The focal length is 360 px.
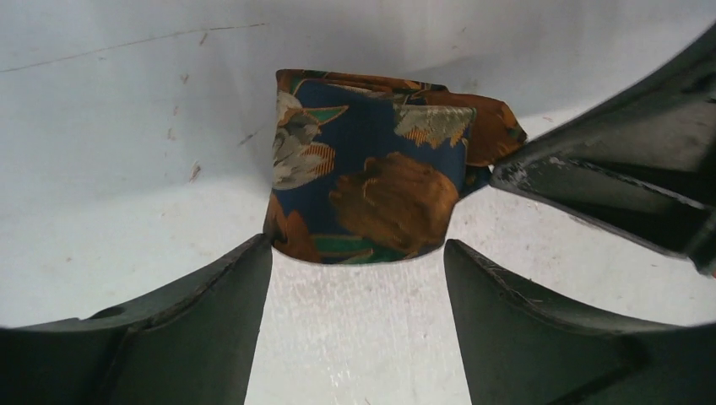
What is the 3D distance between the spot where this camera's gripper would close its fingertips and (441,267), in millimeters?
101

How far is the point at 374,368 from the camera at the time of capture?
0.242 m

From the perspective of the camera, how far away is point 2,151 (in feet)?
0.513

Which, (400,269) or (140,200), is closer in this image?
(140,200)

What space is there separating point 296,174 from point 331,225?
24 mm

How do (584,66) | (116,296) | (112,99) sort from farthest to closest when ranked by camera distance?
1. (584,66)
2. (116,296)
3. (112,99)

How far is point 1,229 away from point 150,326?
0.161 metres

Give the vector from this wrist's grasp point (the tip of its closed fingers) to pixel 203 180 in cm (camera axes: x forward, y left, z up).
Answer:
(3.1, 7.6, 2.9)

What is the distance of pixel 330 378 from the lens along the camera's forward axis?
23.6 centimetres

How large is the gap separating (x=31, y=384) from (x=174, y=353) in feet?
0.094

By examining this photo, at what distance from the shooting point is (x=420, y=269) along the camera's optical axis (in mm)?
228

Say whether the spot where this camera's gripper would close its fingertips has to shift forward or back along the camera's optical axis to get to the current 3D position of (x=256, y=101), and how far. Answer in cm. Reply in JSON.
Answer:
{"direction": "forward", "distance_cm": 2.6}

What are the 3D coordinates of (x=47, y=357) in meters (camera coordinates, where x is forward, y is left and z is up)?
(0.047, 0.041, -0.020)

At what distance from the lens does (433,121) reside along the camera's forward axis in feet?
0.447

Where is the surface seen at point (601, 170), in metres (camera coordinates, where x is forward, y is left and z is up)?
(0.142, -0.095, 0.013)

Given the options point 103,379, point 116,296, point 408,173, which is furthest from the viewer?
point 116,296

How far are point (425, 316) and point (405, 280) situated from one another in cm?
3.3

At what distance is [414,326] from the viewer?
24.0 centimetres

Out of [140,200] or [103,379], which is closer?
[103,379]

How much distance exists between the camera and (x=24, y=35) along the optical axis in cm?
14.7

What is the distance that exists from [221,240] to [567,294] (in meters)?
0.244

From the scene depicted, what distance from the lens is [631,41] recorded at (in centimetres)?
21.6

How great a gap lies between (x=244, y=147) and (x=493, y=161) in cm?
12.0

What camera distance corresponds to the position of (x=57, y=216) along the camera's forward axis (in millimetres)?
169

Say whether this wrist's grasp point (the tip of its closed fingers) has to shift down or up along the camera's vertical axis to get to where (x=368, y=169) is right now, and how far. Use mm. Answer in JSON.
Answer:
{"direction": "up", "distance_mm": 31}

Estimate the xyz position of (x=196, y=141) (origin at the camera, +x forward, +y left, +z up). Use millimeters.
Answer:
(174, 79, 30)

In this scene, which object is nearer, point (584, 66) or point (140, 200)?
point (140, 200)
